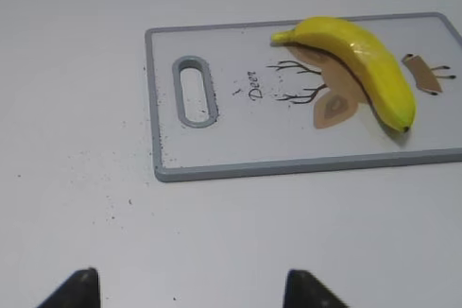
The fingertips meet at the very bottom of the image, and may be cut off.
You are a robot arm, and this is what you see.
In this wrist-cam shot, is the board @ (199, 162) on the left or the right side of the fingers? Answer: right
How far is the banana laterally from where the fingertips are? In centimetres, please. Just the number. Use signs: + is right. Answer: +17
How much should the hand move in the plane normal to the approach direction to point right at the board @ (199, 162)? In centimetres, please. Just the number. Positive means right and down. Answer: (+1, +6)
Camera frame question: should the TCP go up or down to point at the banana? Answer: up
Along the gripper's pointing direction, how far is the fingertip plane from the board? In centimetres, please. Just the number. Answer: 30
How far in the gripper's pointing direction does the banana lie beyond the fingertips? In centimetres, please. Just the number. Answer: 37
